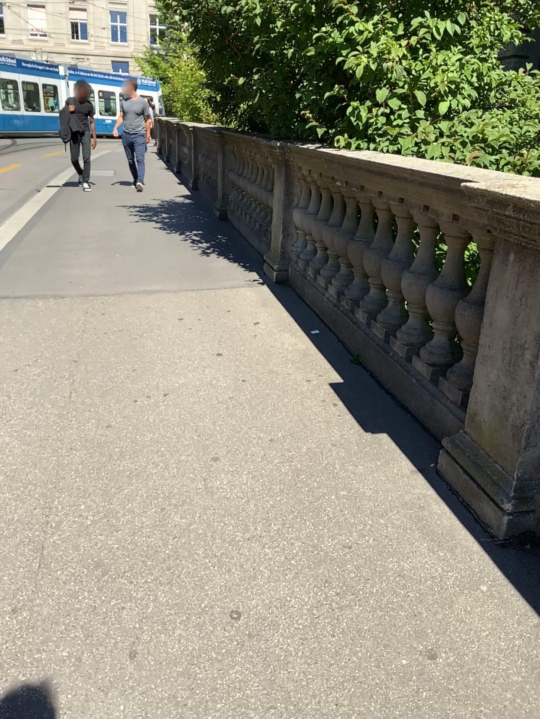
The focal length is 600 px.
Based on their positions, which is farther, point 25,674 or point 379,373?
point 379,373

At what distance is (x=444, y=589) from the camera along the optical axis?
173 cm

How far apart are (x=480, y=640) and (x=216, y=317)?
2.75 meters

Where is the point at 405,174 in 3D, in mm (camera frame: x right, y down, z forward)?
(550, -754, 2463)

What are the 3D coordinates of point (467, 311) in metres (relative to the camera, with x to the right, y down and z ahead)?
(0.77, -0.18, 2.37)

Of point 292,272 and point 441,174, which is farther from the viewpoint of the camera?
point 292,272

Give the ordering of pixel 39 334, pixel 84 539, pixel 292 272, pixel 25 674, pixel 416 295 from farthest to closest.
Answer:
pixel 292 272 > pixel 39 334 > pixel 416 295 > pixel 84 539 > pixel 25 674

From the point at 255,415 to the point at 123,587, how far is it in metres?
1.14

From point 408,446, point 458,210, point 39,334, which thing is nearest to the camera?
point 458,210

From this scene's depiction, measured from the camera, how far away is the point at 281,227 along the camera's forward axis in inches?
187

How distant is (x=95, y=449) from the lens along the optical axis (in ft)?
7.99

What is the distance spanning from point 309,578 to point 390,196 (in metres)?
1.79

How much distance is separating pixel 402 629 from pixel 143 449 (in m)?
1.26

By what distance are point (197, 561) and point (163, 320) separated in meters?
2.28

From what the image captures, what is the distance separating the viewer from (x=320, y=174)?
3902 millimetres

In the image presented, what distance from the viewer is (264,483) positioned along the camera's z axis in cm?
223

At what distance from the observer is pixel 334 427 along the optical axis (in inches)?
104

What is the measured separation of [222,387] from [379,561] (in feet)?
4.58

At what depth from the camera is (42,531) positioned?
1962mm

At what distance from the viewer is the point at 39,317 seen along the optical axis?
393cm

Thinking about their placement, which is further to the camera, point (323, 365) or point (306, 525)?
point (323, 365)

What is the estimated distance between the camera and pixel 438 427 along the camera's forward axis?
2385 mm

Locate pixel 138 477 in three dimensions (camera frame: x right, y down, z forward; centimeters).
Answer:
(-50, 45, 226)
